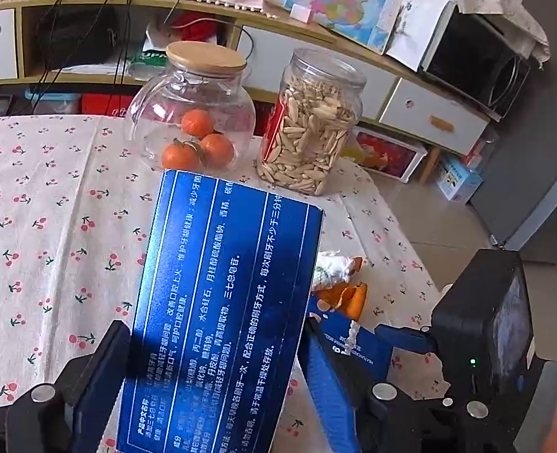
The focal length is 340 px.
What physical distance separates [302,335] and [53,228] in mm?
244

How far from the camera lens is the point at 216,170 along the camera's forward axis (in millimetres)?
370

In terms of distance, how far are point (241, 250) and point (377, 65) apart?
0.939m

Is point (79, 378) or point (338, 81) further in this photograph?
point (338, 81)

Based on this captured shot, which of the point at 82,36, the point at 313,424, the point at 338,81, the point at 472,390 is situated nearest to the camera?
the point at 472,390

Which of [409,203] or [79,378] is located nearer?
[79,378]

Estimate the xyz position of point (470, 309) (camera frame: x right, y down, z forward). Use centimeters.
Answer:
(8.8, 3.5, 13.0)

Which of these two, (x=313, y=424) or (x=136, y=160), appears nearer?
(x=313, y=424)

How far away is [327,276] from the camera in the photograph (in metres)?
0.269

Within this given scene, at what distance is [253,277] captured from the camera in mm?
104

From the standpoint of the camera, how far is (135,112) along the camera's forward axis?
262 mm

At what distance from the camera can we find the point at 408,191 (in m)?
1.211

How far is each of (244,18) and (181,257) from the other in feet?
2.574

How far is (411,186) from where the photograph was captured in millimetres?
1249

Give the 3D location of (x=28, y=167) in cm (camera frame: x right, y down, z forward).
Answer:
(-25.7, -6.7, 27.8)

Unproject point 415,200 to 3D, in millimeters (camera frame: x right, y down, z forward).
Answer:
(515, -99, 1187)

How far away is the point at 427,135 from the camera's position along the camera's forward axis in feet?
3.524

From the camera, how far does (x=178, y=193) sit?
0.106 metres

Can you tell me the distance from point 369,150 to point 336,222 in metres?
0.829

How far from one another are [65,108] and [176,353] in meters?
0.919

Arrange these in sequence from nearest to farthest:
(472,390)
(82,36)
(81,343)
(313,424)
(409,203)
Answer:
(472,390), (81,343), (313,424), (82,36), (409,203)

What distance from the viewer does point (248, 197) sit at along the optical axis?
108mm

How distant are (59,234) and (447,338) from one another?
28.9 cm
